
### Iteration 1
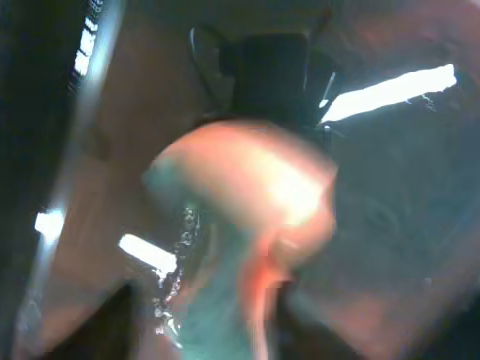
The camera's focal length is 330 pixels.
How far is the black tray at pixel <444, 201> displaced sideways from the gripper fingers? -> Right 0.086 m.

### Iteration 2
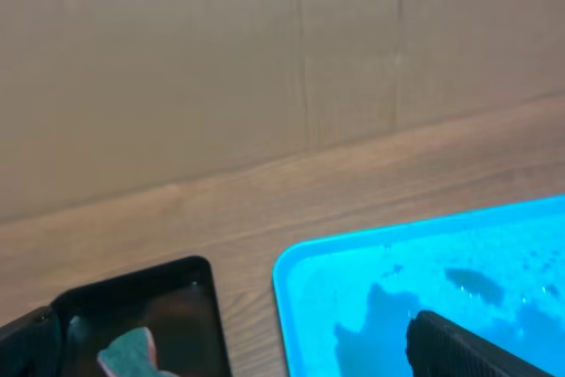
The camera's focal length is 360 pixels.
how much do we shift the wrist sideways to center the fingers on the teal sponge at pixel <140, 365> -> Left 0.087 m.
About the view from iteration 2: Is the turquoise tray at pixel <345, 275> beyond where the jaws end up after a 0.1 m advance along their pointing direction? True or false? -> True.
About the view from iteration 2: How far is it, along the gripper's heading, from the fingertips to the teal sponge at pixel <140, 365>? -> 0.157 m.
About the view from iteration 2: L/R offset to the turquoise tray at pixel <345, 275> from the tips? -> Right 0.121 m.
